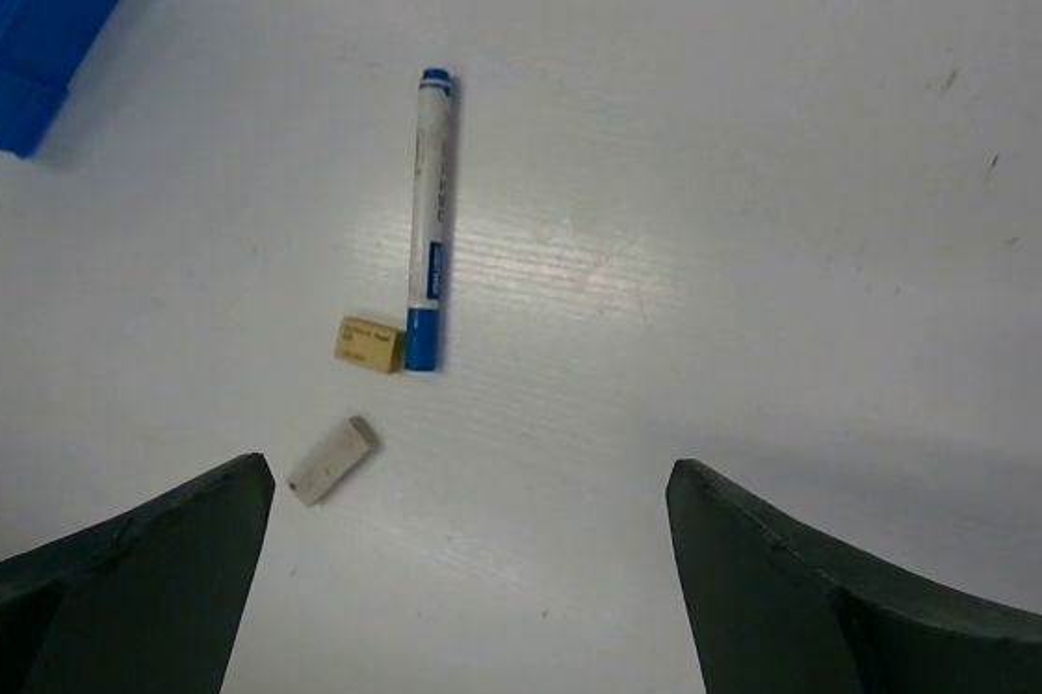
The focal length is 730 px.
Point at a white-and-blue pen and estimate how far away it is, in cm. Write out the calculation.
Location: (422, 349)
Endpoints: (421, 370), (437, 69)
Apparent size = √((437 - 421)² + (370 - 69)²) = 301 px
Actual size ≈ 14.2 cm
Depth = focal length · actual size / apparent size = 730 · 14.2 / 301 = 34.4 cm
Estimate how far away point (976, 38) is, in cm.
27.2
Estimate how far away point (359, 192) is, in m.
0.372
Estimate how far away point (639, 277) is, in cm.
32.4
